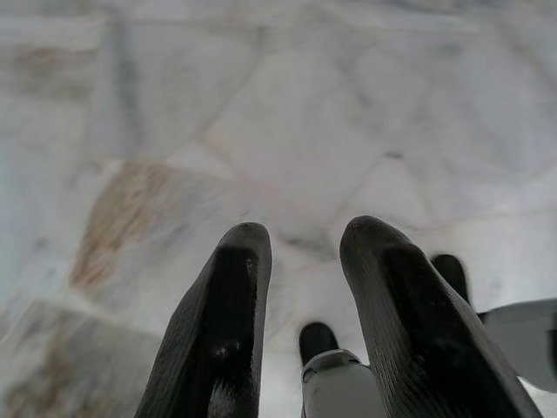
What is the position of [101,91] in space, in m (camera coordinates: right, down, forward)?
(-0.419, -0.275, 0.814)

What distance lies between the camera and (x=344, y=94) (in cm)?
77.0

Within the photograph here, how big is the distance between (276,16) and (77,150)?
541mm

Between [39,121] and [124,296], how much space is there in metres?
0.470

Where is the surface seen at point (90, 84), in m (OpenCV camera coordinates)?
(-0.448, -0.295, 0.820)

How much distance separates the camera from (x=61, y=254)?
707 millimetres

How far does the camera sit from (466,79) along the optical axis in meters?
0.788

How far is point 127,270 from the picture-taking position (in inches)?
26.98

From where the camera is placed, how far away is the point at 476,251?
666 mm

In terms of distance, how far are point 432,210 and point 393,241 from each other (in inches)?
25.87

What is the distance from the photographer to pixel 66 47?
0.837 meters

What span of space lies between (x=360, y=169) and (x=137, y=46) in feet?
1.954

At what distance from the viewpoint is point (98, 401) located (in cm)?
64.6

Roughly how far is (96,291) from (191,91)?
1.525 ft

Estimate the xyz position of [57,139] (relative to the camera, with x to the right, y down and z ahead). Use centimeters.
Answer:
(-50.9, -16.1, 79.7)

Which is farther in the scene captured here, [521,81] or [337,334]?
[521,81]

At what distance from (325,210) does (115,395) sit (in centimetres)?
51.8

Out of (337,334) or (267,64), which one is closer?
(337,334)

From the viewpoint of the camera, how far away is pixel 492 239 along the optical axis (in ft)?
2.197

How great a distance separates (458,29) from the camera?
811 mm
